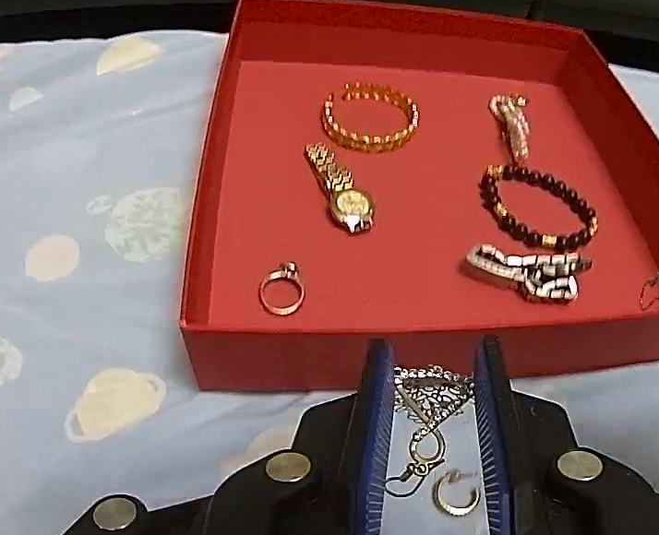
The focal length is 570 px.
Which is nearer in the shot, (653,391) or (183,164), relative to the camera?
(653,391)

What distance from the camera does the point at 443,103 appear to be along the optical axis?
1.145ft

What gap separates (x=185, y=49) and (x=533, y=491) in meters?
0.366

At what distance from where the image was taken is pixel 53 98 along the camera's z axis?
322 mm

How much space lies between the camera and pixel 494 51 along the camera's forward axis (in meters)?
0.356

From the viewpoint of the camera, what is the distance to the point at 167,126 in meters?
0.317

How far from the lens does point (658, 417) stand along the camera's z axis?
219 millimetres

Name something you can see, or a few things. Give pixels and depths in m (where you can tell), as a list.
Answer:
- gold watch [341,188]: 0.283 m
- silver ring [281,287]
- silver link bracelet [526,271]
- dark bead bracelet [538,207]
- small hoop [457,493]
- gold bangle [369,119]

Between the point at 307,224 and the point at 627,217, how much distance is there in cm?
18.2

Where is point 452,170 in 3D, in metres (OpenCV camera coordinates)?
(0.068, -0.054, 0.312)

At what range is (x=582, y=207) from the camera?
29.2 centimetres

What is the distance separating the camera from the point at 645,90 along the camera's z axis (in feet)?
1.277

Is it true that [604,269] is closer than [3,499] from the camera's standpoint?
No

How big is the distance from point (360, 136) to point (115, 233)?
0.141 metres

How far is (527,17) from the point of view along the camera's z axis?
94.5 centimetres

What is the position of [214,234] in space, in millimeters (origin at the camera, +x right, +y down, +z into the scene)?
(-54, -14, 262)

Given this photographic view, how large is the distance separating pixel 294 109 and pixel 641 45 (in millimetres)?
1081

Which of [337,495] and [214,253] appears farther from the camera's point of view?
[214,253]
